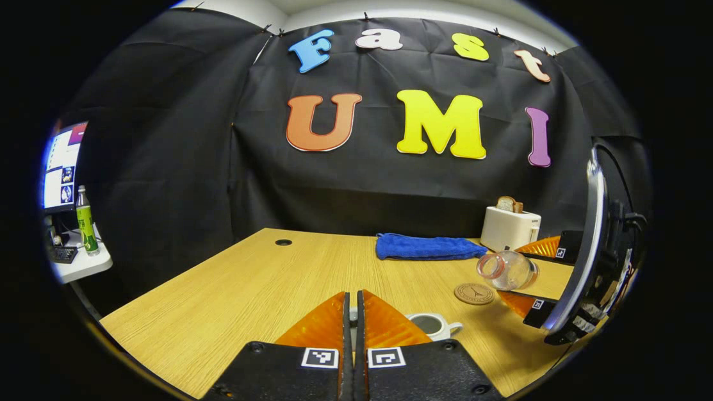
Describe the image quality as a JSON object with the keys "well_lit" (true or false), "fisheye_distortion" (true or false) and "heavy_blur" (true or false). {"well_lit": true, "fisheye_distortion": true, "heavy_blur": false}
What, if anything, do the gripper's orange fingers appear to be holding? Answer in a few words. Nothing apparent
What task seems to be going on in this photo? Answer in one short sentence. The gripper seems to be working near a white cup on a tabletop, but the exact task isn't clear.
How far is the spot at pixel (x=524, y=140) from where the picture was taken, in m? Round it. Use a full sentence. Measured from the camera, the spot at pixel (x=524, y=140) is 0.59 meters away.
